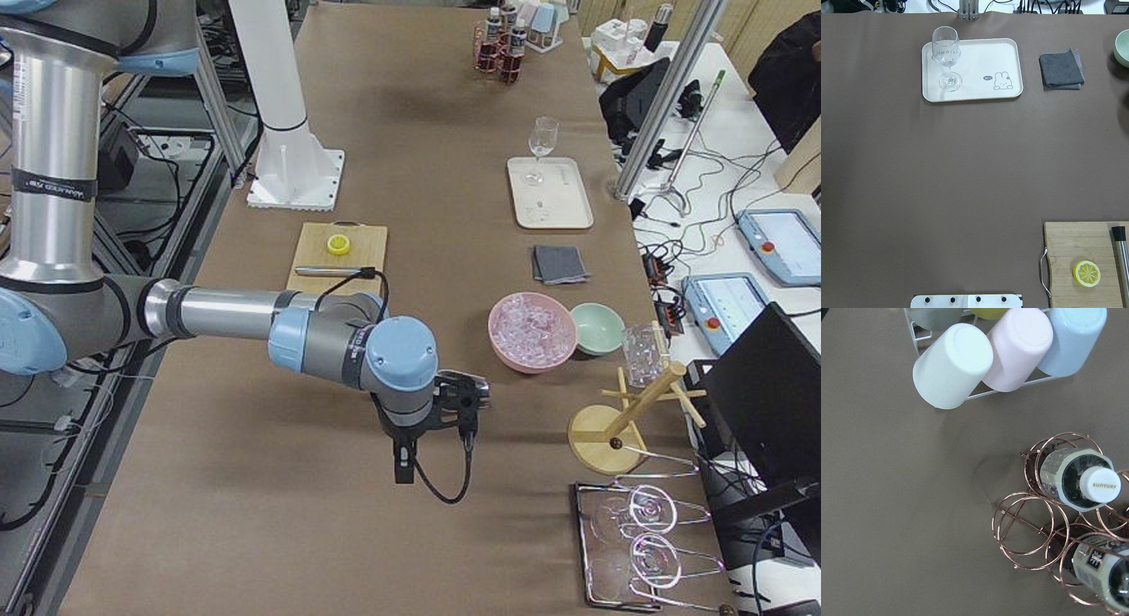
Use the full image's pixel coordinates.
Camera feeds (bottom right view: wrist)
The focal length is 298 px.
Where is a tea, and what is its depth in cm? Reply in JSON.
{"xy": [1083, 480], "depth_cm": 29.8}
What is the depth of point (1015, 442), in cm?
45.2
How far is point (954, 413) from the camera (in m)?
0.446
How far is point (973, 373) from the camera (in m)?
0.272
